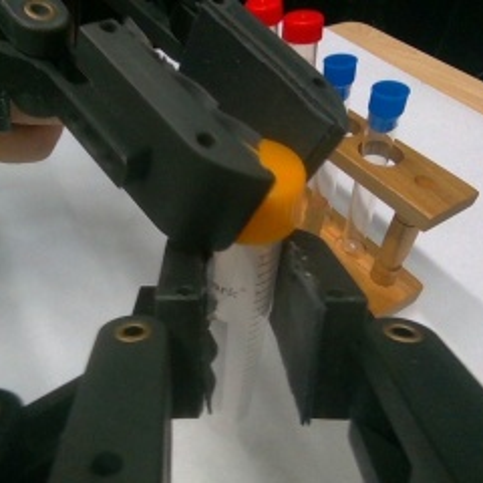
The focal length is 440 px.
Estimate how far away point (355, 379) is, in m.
0.076
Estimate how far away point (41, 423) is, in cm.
6.2
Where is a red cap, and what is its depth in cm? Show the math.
Pixel: (304, 21)
Opposite edges: (282, 27), (323, 27)
Span in pixels = 323 - 282 = 41 px
Physical span ≈ 2.0 cm
Distance = focal length * physical span / span in pixels = 440 * 2.0 / 41 = 21.5 cm
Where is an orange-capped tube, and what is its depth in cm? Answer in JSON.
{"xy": [286, 188], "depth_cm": 7.8}
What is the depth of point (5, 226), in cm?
30.8
